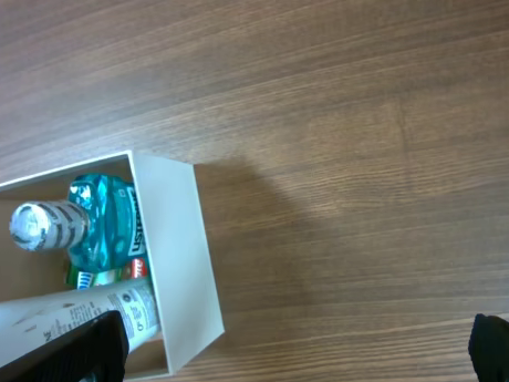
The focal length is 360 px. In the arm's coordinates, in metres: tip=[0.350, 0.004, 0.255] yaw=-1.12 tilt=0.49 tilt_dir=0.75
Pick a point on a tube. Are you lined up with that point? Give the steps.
Tube: pixel (4, 328)
Spot straight below the gripper: (350, 243)
Gap right in the image ≈ -0.189 m
Gap up in the image ≈ -0.037 m
Image right, in the arm's axes = (cos(yaw), sin(yaw)) = (cos(-1.12), sin(-1.12)) = (0.436, -0.900)
Image up, in the arm's axes = (-sin(yaw), cos(yaw)) = (0.900, 0.436)
Move = gap right × image right + gap up × image up = -0.189 × (0.436, -0.900) + (-0.037) × (0.900, 0.436) = (-0.116, 0.154) m
Goal = tip + move = (0.350, 0.004) + (-0.116, 0.154) = (0.234, 0.158) m
Distance to move = √((-0.116)² + 0.154²) = 0.193 m
Lined up (within 0.02 m)? 0.193 ≥ 0.02, so no
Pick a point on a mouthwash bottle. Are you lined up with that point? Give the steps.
Mouthwash bottle: pixel (87, 225)
Spot straight below the gripper: (350, 243)
Gap right in the image ≈ -0.179 m
Gap up in the image ≈ 0.020 m
Image right, in the arm's axes = (cos(yaw), sin(yaw)) = (cos(-1.12), sin(-1.12)) = (0.436, -0.900)
Image up, in the arm's axes = (-sin(yaw), cos(yaw)) = (0.900, 0.436)
Move = gap right × image right + gap up × image up = -0.179 × (0.436, -0.900) + 0.020 × (0.900, 0.436) = (-0.060, 0.170) m
Goal = tip + move = (0.350, 0.004) + (-0.060, 0.170) = (0.290, 0.174) m
Distance to move = √((-0.060)² + 0.170²) = 0.180 m
Lined up (within 0.02 m)? 0.180 ≥ 0.02, so no
